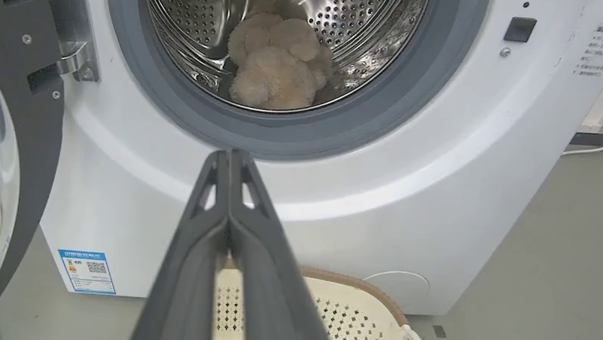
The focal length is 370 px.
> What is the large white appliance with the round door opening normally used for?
Washing clothes
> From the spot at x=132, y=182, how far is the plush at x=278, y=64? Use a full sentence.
distance from the spot at x=132, y=182 to the plush at x=278, y=64 is roughly 31.4 centimetres
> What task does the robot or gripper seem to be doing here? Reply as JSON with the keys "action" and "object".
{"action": "moving between the drum and the basket", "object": "fluffy soft toy"}
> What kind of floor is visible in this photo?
The floor is plain, smooth and grey.
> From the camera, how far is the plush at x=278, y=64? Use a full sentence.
Seen from the camera, the plush at x=278, y=64 lies at a depth of 59.9 centimetres.
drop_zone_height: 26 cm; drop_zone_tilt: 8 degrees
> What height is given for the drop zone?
The drop zone height is given as 26 cm.
